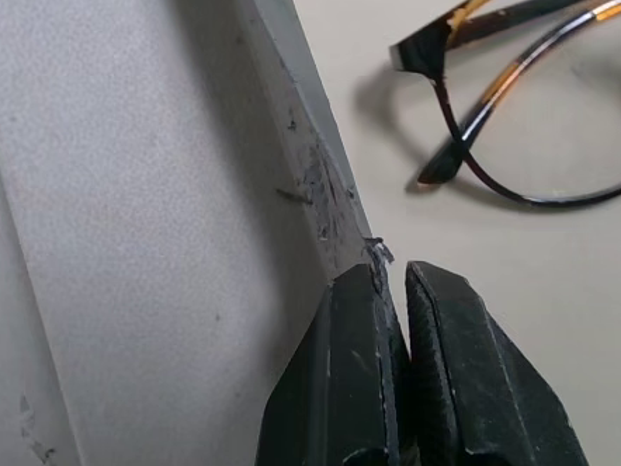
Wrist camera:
Operator: depth from camera for the spot at (194, 166)
Robot: ~4.7 inches
Operator: Based on this photo, what's the distance between the spot at (151, 4) and the spot at (240, 118)?
Robot: ~1.4 inches
Operator: Is the spot at (76, 183) farther from the camera than the spot at (367, 254), or is it the other way around?
Robot: the spot at (76, 183)
